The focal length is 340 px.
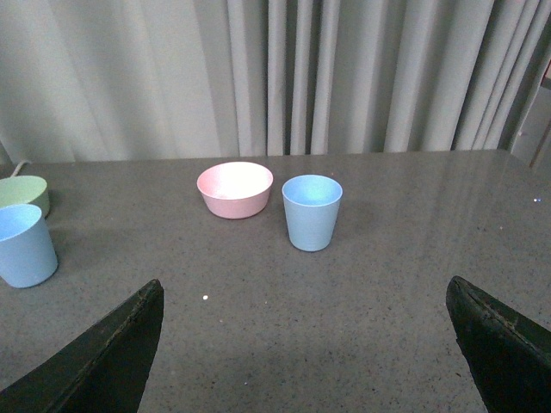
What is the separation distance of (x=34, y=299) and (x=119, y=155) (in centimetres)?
38.7

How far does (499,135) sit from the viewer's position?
69.0cm

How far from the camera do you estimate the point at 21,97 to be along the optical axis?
0.65 m

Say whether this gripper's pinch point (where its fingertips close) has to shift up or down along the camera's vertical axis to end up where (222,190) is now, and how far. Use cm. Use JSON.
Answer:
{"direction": "up", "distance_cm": 5.6}

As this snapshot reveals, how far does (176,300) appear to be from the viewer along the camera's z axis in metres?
0.39

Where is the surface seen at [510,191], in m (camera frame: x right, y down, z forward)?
(0.400, -0.033, 0.578)

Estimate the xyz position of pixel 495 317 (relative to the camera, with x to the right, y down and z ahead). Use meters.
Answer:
(0.051, 0.025, 0.079)

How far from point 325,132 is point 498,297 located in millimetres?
423

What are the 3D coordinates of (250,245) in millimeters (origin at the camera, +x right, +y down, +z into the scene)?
(-34, 48, 469)

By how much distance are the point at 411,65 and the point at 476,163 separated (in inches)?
9.15

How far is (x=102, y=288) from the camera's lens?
40.7cm

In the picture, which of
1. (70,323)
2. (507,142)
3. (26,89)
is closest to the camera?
(70,323)

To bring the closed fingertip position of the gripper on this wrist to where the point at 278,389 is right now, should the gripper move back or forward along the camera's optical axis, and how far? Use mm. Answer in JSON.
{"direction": "forward", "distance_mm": 202}

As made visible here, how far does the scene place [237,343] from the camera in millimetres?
341

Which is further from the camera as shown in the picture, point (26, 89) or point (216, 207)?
point (26, 89)

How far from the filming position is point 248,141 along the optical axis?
27.06 inches

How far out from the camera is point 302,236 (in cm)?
44.4

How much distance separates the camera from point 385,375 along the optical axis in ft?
1.02

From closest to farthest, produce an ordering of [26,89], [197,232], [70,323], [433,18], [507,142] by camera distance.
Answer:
1. [70,323]
2. [197,232]
3. [433,18]
4. [26,89]
5. [507,142]

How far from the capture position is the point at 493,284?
402 millimetres

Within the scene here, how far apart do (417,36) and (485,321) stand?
629 mm

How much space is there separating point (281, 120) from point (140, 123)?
0.929ft

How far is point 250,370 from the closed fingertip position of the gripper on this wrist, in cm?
25.4

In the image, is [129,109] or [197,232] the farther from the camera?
[129,109]

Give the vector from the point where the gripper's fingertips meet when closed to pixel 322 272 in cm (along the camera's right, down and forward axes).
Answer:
(4.9, 5.3, 32.2)

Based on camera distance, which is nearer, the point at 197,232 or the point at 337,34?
the point at 197,232

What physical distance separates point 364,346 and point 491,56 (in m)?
0.56
